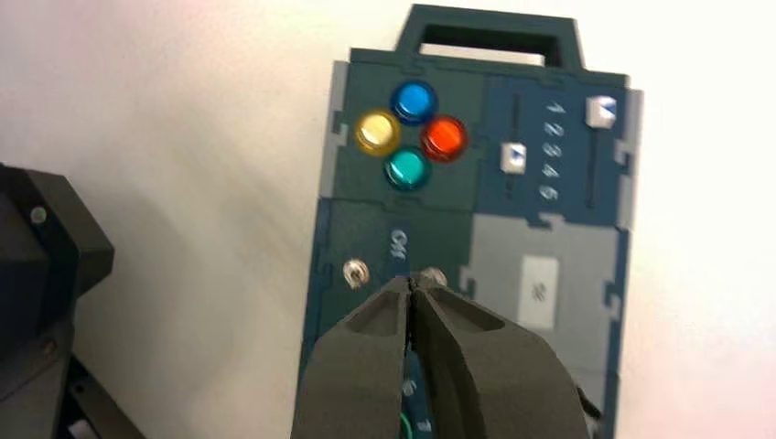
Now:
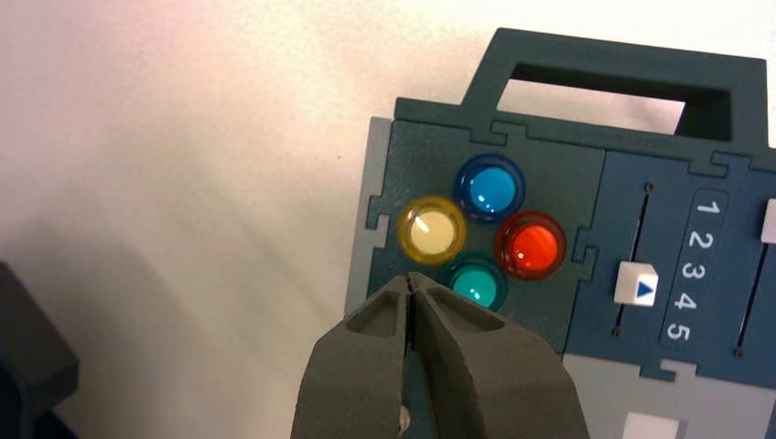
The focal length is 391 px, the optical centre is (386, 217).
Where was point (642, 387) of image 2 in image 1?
[530, 234]
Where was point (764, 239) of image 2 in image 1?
[589, 123]
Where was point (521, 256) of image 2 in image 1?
[436, 141]
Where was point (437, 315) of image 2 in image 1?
on the gripper
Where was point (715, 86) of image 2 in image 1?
[546, 34]
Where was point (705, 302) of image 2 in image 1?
[563, 171]
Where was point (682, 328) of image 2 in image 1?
[551, 191]
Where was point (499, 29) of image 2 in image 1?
[413, 4]
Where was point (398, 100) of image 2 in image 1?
[352, 49]
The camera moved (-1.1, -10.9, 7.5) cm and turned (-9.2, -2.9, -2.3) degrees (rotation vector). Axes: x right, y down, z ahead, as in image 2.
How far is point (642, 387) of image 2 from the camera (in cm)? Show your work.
Match in image 1: (530, 234)
Lens distortion: small
Corrected for the turn = (530, 234) rotated by (9.2, 2.9, 2.3) degrees = (554, 177)
Shift in y = 177 − 387 = -210 px
Pixels from centre = 177 − 217 = -40 px
Depth = (focal length × move down − pixels from centre × move ahead) / shift = (391 × (-10.9) − (-40) × 7.5) / (-210) = (-4261.9 − (-300)) / (-210) = -3961.9 / (-210) = 18.9 cm
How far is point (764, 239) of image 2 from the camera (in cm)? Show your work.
Match in image 1: (589, 123)
Lens distortion: small
Corrected for the turn = (589, 123) rotated by (9.2, 2.9, 2.3) degrees = (632, 59)
Shift in y = 59 − 239 = -180 px
Pixels from centre = 59 − 217 = -158 px
Depth = (focal length × move down − pixels from centre × move ahead) / shift = (391 × (-10.9) − (-158) × 7.5) / (-180) = (-4261.9 − (-1185)) / (-180) = -3076.9 / (-180) = 17.1 cm
